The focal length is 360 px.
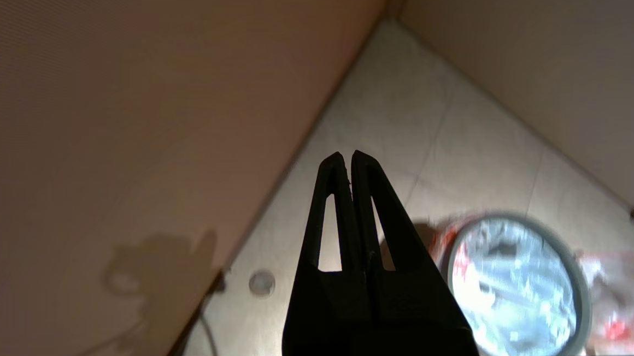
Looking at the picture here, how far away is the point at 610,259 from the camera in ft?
3.041

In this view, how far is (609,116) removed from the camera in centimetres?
89.9

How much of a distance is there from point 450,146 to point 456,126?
3.24 inches

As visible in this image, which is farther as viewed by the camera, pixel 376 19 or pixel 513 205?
pixel 376 19

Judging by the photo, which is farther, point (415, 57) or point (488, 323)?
point (415, 57)

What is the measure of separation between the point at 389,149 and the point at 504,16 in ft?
1.526

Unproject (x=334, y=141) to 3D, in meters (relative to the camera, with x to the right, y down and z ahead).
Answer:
(0.044, -0.104, 1.009)

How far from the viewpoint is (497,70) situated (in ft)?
3.484

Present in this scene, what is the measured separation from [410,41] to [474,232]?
84.1 centimetres

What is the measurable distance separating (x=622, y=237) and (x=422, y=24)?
85.2cm

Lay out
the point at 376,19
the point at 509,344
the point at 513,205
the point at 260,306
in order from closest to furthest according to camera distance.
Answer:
1. the point at 509,344
2. the point at 260,306
3. the point at 513,205
4. the point at 376,19

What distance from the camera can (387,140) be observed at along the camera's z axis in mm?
1039

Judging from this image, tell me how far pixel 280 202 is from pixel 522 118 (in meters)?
0.787

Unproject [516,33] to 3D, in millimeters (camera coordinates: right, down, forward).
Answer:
(533, -389, 955)

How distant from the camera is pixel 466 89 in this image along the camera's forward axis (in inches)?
46.16

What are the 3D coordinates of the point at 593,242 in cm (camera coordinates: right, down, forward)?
(73.3, 17.3, 94.5)

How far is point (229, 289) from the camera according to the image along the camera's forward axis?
78.9 cm

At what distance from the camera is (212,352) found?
734 millimetres

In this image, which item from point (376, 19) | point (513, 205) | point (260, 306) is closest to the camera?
point (260, 306)

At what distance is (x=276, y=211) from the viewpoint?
0.882 m

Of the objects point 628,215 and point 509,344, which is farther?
point 628,215

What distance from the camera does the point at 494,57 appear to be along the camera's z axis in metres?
1.044

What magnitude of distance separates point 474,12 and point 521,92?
269 mm
